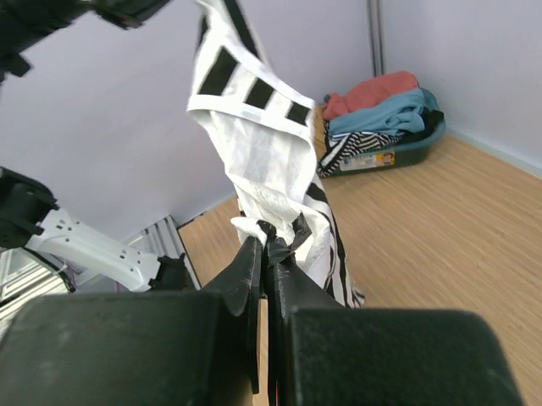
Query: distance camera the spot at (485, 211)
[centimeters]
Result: The spot at (485, 211) appears at a camera distance of 64.4 cm.
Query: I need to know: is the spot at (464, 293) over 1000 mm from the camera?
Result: no
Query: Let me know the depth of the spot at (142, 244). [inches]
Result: The spot at (142, 244) lies at roughly 34.4 in from the camera.
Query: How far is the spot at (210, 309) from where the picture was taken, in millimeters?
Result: Looking through the camera, the spot at (210, 309) is about 38 mm away.
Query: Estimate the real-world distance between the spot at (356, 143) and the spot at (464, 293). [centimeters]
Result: In the real scene, the spot at (356, 143) and the spot at (464, 293) are separated by 36.7 cm, point to point.
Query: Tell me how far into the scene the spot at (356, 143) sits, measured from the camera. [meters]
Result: The camera is separated from the spot at (356, 143) by 0.739 m.
